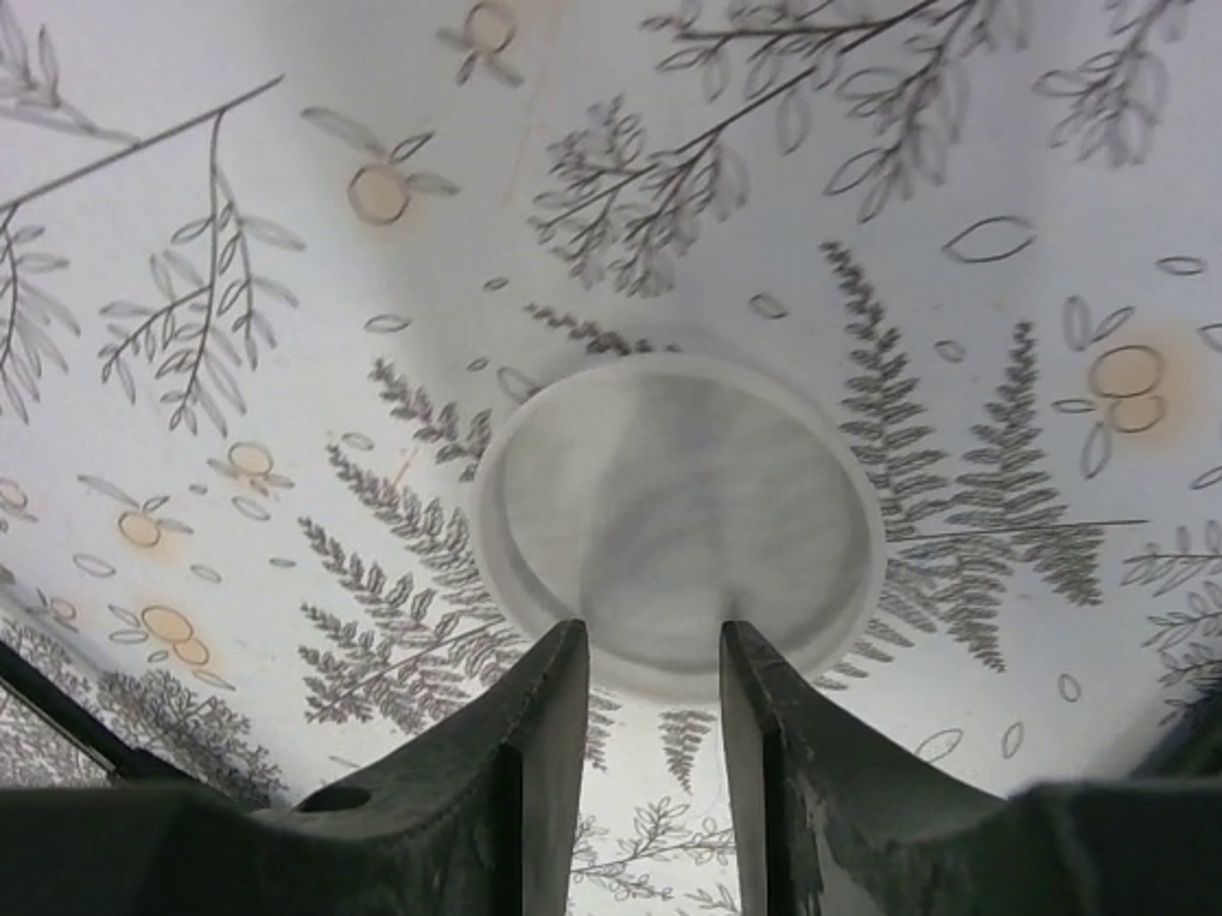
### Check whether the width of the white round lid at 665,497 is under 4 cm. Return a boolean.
False

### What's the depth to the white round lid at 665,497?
0.14 m.

